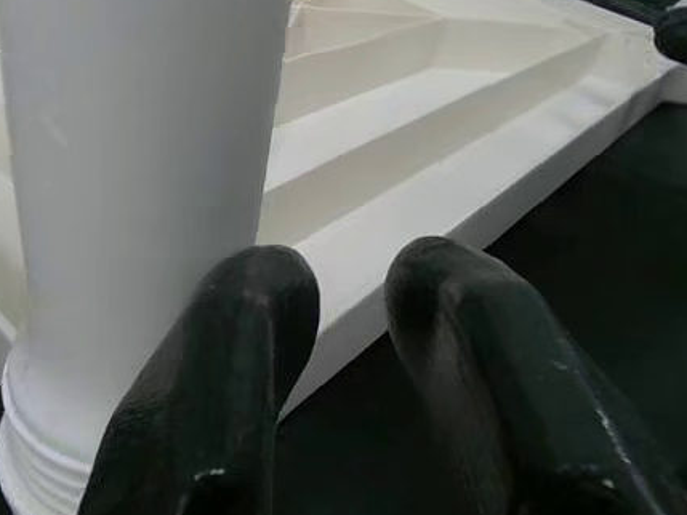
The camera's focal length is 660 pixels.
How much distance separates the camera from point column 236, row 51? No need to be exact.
76 mm.

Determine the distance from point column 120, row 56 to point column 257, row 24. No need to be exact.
16 mm.

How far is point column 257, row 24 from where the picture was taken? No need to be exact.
76 mm.

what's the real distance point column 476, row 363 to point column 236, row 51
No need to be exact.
45 mm.

